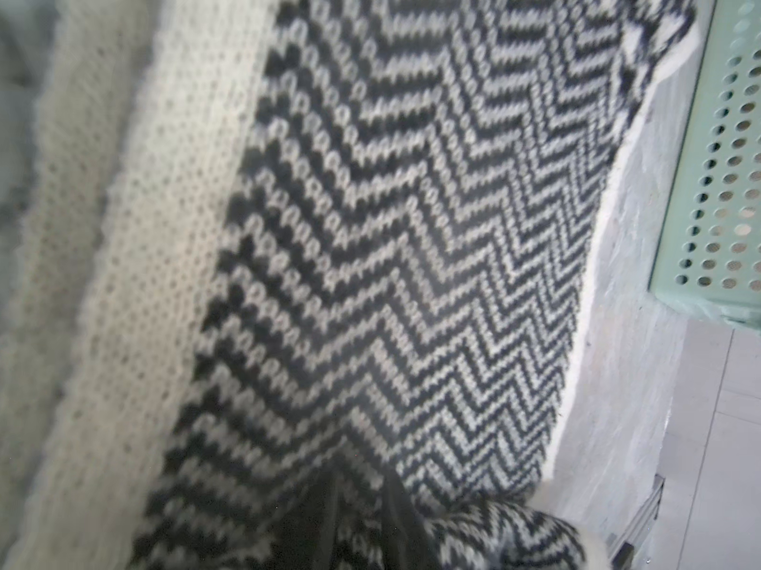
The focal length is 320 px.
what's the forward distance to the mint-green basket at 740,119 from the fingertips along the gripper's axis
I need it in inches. It's 9.7 in.
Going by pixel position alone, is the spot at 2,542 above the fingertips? No.
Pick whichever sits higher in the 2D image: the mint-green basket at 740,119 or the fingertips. The mint-green basket at 740,119 is higher in the 2D image.
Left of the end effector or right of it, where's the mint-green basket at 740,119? Right, as far as I can tell.
